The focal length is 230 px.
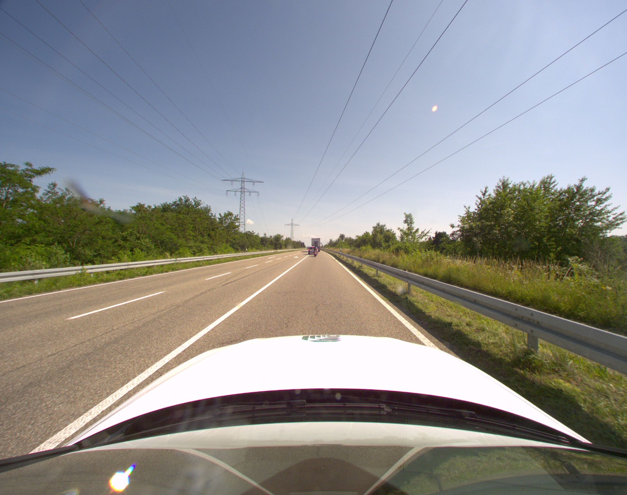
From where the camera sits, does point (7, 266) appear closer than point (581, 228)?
Yes

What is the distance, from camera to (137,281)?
1056cm

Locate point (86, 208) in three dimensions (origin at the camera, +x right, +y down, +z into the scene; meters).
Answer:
(-21.70, -3.47, 22.01)

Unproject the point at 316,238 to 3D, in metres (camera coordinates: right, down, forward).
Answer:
(-0.37, -2.18, 69.96)

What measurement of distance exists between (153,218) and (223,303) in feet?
93.1

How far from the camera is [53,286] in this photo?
8.58 meters

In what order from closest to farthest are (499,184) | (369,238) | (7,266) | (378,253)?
(7,266) → (499,184) → (378,253) → (369,238)

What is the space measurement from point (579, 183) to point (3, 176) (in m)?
39.3

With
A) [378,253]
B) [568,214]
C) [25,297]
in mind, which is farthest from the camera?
[378,253]

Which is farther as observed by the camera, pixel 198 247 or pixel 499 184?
pixel 198 247

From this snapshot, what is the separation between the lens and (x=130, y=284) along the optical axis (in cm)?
997

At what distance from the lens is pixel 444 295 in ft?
15.6

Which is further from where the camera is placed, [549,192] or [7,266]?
[549,192]

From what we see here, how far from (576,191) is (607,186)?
179cm

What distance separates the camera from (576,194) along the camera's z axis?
17.8 metres

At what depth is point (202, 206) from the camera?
45.1 meters

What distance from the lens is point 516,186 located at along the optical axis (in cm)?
2211

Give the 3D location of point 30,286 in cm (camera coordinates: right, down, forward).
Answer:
(-997, 137, 815)

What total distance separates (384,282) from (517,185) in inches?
718

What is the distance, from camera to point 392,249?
26.8 meters

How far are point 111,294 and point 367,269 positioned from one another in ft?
37.2

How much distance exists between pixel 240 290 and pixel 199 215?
35.3m

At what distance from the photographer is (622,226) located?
55.9ft
